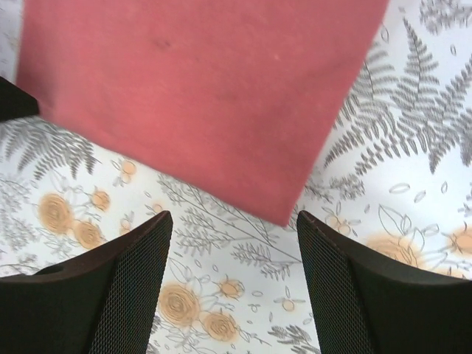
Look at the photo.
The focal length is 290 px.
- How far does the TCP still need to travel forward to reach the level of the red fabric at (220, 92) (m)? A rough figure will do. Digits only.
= 0.10
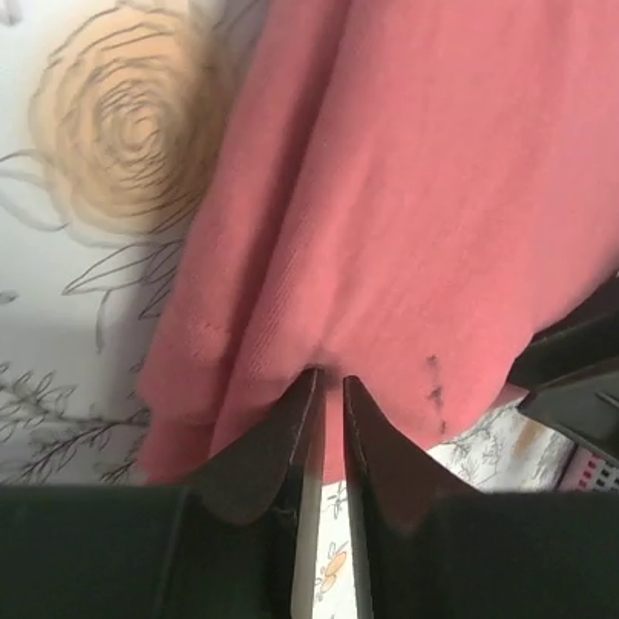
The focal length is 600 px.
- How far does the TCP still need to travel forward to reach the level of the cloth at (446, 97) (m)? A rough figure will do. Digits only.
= 0.05
